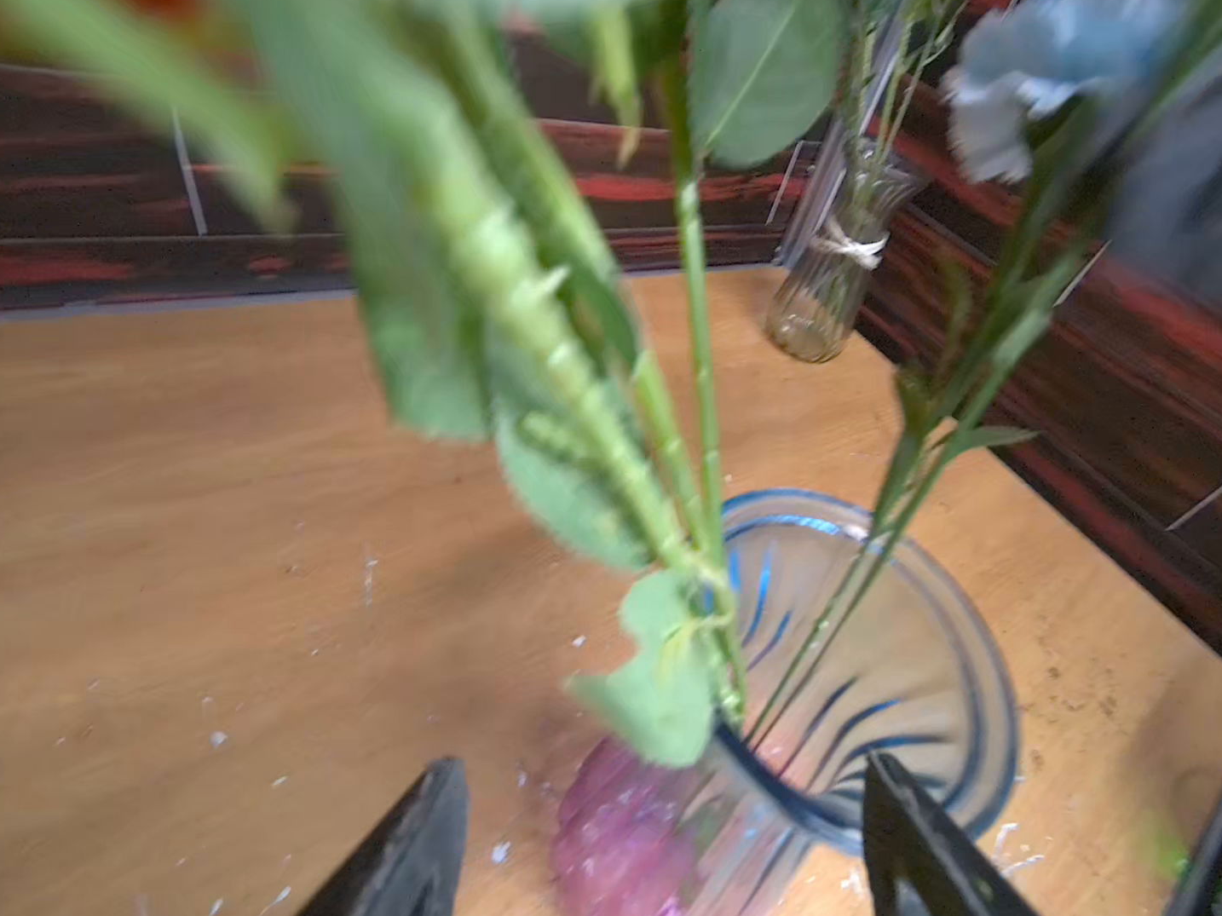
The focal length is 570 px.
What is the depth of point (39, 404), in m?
0.379
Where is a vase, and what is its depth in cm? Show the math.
Position in the image: (821, 292)
Edge pixels: (812, 236), (872, 271)
Apparent size = sqrt((872 - 812)^2 + (271 - 236)^2) = 69 px
Actual size ≈ 7.7 cm
Distance from the camera = focal length * actual size / apparent size = 570 * 7.7 / 69 = 63.6 cm
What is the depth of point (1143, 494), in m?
0.605
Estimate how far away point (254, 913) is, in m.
0.247
